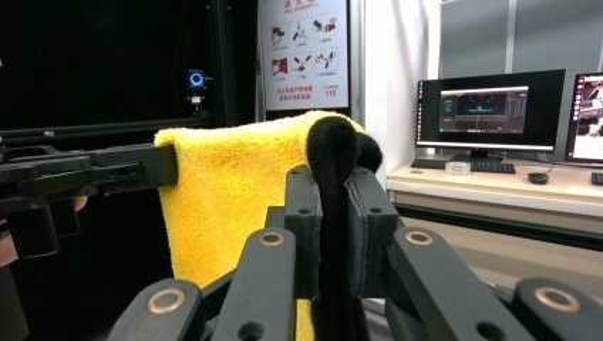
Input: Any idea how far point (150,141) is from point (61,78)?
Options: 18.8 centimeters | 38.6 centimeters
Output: 38.6 centimeters
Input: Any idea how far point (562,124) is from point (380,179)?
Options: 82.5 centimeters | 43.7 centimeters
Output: 82.5 centimeters
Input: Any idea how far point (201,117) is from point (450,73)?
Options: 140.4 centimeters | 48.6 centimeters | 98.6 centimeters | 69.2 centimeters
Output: 140.4 centimeters
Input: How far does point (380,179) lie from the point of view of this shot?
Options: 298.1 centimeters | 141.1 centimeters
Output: 141.1 centimeters
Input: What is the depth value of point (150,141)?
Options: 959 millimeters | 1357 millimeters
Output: 1357 millimeters
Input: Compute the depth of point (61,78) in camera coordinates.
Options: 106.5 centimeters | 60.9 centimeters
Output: 106.5 centimeters
